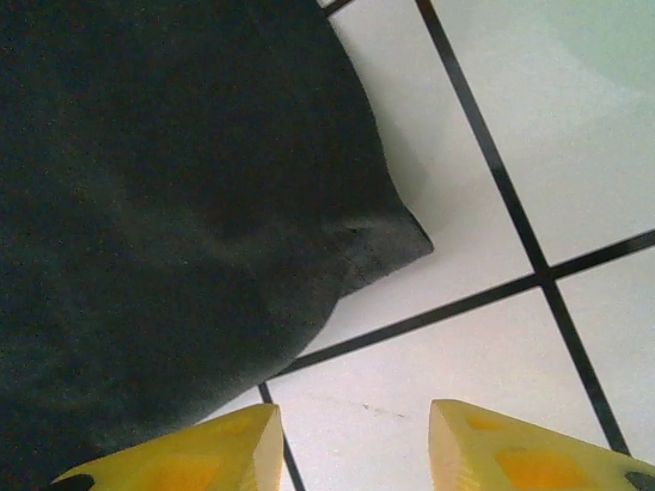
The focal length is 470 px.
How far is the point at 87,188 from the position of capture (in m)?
0.198

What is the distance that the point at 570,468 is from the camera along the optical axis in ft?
0.211

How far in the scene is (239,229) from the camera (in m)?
0.167

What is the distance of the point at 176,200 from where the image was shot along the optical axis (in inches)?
6.97

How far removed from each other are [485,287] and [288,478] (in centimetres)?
9.5

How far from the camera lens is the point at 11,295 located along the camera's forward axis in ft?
0.725

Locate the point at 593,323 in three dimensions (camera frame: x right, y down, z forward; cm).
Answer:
(6.9, 2.0, 11.9)

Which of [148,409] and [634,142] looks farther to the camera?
[148,409]

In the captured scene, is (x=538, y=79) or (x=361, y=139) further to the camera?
(x=361, y=139)

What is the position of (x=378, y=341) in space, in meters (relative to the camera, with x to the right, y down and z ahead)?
(0.016, 0.030, 0.146)

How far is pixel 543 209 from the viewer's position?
0.124 metres

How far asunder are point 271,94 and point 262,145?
0.055 feet

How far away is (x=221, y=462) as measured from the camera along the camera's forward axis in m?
0.067

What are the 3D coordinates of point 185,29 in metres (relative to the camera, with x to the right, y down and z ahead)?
(-0.050, -0.077, 0.169)

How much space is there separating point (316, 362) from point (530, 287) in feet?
0.234

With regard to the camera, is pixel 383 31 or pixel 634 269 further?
pixel 383 31

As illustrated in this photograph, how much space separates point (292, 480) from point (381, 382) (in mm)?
51

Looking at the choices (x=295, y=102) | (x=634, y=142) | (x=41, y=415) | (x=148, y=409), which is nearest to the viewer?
(x=634, y=142)

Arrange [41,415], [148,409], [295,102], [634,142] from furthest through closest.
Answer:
[41,415] → [148,409] → [295,102] → [634,142]

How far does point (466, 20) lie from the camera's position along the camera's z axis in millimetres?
131

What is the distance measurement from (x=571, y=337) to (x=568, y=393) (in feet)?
0.050

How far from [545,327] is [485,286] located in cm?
1.9

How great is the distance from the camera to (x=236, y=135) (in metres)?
0.166
